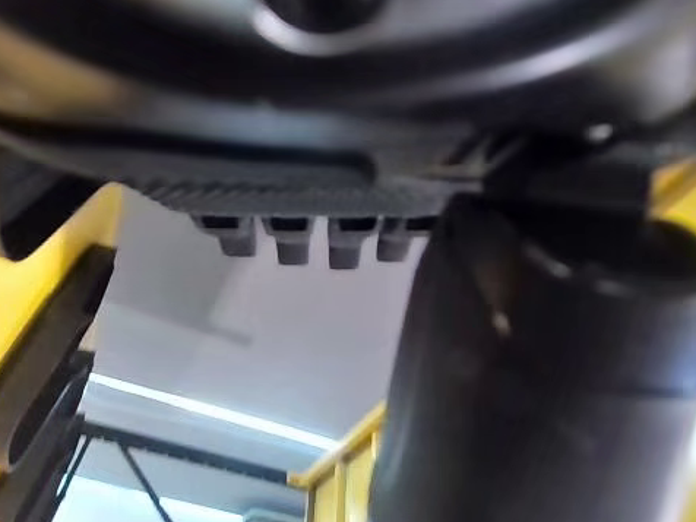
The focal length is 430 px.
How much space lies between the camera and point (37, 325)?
1.555 feet

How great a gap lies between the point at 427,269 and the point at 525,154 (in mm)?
18

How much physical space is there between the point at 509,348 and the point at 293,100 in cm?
3.5

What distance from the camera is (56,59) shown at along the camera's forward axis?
0.04 metres

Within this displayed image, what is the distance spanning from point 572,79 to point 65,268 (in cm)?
61.1

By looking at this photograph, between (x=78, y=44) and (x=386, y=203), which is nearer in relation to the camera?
(x=78, y=44)

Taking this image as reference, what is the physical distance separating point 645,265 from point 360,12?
1.49 inches

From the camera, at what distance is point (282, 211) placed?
0.245ft

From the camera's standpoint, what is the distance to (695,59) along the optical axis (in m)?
0.05

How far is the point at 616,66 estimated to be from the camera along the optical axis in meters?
0.05

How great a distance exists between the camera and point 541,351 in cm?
4.6

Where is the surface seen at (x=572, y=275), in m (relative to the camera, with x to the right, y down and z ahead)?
(0.022, 0.002, 0.045)

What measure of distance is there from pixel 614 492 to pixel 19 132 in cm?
7.7

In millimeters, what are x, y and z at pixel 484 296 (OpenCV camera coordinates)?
(16, 4, 50)

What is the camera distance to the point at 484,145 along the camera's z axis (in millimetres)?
52

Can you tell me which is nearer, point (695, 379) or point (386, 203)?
point (695, 379)

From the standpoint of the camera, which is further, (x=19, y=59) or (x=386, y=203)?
(x=386, y=203)

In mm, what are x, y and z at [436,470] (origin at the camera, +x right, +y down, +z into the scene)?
(11, 27, 54)

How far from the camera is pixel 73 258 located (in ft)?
1.81

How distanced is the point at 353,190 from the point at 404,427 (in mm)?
34

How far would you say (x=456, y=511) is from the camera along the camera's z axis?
0.168 feet
